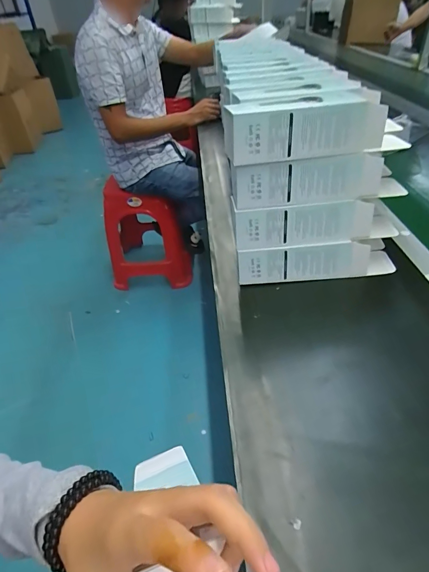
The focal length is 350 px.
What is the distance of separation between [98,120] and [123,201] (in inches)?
12.46

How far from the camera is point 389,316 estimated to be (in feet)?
1.513

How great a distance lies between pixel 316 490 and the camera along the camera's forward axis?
31.4 centimetres

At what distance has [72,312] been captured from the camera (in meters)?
1.709

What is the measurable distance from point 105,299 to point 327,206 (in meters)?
1.392

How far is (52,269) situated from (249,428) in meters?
1.722

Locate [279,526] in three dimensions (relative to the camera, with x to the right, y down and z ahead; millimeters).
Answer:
(55, 202, 297)

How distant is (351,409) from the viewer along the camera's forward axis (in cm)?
36.5

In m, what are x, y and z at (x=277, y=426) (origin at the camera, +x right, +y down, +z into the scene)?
(0.064, 0.144, 0.359)

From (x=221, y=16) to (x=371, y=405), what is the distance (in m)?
1.943

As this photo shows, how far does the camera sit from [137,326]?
1.668m

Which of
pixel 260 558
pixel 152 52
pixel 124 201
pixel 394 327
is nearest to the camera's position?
pixel 260 558

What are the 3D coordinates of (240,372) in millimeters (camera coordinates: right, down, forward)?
(31, 102, 417)

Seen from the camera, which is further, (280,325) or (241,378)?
(280,325)

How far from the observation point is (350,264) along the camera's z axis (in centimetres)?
51.6

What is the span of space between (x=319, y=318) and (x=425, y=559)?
0.875 feet

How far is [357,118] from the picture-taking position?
41.9 cm

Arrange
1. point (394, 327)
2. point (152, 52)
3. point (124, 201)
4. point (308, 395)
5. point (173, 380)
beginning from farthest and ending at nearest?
point (173, 380) > point (124, 201) > point (152, 52) > point (394, 327) > point (308, 395)

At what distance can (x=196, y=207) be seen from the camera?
1477mm

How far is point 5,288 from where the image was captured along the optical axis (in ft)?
5.719

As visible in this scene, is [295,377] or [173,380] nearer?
[295,377]

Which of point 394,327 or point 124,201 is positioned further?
point 124,201

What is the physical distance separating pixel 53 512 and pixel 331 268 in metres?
0.437
